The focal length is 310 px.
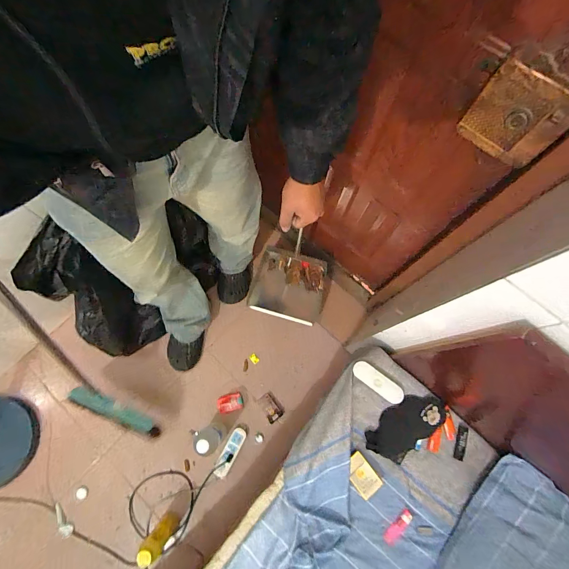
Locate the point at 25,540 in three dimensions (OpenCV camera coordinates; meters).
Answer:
(-0.889, 0.882, 1.070)

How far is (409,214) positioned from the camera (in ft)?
2.68

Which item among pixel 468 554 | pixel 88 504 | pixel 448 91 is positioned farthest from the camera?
pixel 88 504

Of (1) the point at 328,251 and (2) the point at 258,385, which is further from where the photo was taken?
(1) the point at 328,251

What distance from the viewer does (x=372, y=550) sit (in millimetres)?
668

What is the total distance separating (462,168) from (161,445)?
1198 mm

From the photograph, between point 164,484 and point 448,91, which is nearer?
point 448,91

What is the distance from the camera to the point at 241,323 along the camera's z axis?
119.9cm

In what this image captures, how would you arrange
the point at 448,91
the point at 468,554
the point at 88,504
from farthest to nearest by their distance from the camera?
the point at 88,504 > the point at 468,554 > the point at 448,91

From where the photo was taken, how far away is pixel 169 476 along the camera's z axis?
3.449ft

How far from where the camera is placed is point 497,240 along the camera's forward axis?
0.63 meters

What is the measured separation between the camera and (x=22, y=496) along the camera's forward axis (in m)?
0.96

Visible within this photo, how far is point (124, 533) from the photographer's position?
974 mm

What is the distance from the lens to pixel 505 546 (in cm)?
62.9

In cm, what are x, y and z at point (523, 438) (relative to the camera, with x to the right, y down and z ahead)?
(53.1, 34.2, 69.2)

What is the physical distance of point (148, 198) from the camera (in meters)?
0.53

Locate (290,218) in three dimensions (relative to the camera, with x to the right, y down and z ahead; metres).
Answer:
(0.012, -0.127, 0.595)

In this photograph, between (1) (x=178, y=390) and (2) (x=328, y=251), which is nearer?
(1) (x=178, y=390)

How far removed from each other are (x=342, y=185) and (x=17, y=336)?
1.24 m

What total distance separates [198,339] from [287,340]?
1.104ft

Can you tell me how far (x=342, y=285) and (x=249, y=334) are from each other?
423 millimetres

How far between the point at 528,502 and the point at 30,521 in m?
1.52

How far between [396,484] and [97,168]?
0.84m
